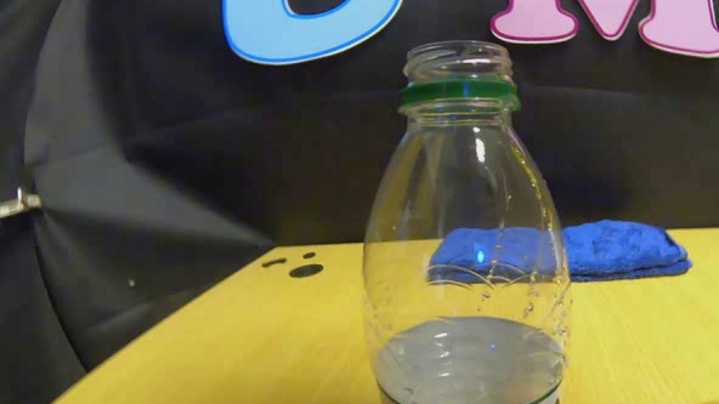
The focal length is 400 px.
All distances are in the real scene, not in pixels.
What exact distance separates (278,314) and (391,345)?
0.385m

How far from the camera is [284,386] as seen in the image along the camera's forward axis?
295 millimetres

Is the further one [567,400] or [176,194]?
[176,194]

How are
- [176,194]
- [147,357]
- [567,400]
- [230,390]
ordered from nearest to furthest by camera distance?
[567,400] → [230,390] → [147,357] → [176,194]

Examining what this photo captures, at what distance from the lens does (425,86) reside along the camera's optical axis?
0.310ft

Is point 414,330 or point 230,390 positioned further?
point 230,390

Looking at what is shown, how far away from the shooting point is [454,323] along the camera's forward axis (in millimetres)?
84

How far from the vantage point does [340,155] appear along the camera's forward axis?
23.06 inches

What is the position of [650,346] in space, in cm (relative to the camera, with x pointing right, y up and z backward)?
(23.8, -13.4, -23.5)

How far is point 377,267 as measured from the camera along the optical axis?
3.83 inches

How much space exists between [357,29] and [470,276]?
0.497 meters

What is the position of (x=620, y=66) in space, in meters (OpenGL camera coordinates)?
(0.329, 0.231, -0.415)

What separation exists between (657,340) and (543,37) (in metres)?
0.432

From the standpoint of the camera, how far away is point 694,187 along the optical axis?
0.445 meters

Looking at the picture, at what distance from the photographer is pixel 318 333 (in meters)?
0.387

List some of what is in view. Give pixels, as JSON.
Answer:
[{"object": "clear water bottle", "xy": [469, 305]}]

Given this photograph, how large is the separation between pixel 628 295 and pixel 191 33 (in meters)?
0.770

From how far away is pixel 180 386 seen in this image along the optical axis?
312mm
